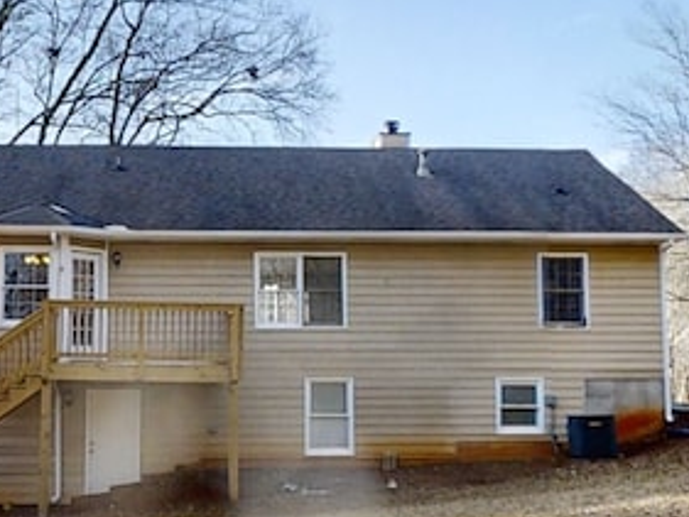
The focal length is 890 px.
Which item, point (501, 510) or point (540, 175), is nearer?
point (501, 510)

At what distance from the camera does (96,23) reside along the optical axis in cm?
2464

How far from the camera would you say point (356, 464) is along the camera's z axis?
13631 mm

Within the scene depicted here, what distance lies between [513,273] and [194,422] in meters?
5.45

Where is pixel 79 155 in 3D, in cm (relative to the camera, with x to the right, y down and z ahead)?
(-469, -183, 1543)

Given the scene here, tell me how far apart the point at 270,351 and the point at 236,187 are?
9.63 feet

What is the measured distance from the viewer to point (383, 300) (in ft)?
45.9

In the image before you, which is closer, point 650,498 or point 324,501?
point 650,498

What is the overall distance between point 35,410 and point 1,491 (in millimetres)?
1265

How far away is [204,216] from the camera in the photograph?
45.0ft

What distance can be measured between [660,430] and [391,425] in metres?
4.19

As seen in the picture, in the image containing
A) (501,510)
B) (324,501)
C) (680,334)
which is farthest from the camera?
(680,334)

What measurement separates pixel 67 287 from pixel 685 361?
29565 mm

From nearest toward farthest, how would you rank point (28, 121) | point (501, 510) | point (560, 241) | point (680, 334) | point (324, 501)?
point (501, 510), point (324, 501), point (560, 241), point (28, 121), point (680, 334)

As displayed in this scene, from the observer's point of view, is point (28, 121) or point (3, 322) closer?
point (3, 322)

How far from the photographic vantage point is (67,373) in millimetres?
11292

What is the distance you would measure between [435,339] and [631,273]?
3253 mm

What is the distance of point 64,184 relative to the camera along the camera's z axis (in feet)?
47.4

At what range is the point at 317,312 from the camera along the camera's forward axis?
13.9m

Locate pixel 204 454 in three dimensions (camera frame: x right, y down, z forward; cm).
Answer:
(-215, 301, 1348)

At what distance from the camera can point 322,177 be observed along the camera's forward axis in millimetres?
15420

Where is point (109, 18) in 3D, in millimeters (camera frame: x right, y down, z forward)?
(-6618, -6757, 24635)

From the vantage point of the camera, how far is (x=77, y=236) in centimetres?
1259
